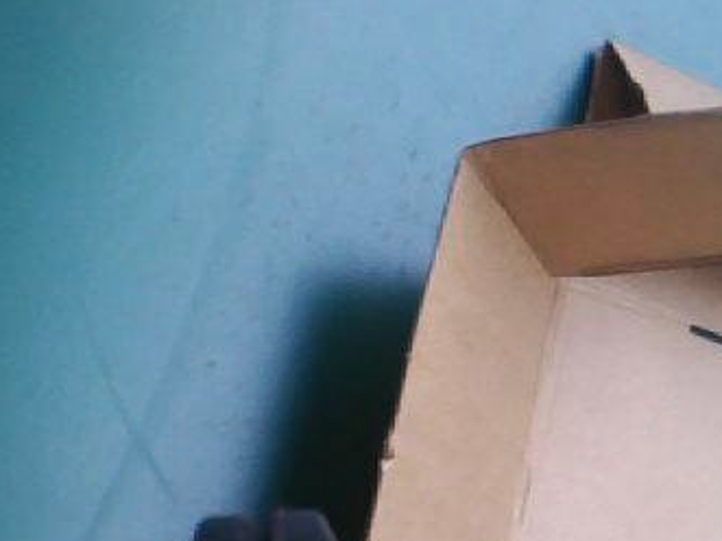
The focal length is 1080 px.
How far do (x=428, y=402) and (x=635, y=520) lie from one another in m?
0.12

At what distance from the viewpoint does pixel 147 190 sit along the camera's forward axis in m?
0.35

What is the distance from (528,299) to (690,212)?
2.45 inches

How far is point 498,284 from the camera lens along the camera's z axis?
36.2cm

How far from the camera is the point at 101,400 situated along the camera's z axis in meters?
0.33

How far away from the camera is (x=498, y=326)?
0.36 m

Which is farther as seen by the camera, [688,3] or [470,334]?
[688,3]

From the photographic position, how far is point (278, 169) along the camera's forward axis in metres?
0.38

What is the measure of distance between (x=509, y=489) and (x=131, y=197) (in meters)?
0.16

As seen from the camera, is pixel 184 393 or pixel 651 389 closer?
pixel 184 393

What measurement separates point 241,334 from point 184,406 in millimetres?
31

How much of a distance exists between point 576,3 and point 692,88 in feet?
0.19

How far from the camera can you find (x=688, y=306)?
43.4 centimetres

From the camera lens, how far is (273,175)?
375 millimetres

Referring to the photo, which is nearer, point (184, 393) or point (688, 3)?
point (184, 393)

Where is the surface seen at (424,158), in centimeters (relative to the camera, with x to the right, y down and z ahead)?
(2.3, -4.1, 40.2)

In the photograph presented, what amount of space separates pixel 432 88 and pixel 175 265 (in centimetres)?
12.4

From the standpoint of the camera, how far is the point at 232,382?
0.35 meters

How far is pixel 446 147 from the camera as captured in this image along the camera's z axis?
0.41m

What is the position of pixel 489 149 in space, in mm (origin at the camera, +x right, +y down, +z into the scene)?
(38, -36, 327)

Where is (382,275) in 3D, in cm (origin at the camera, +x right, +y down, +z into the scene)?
(0.8, 0.2, 38.2)
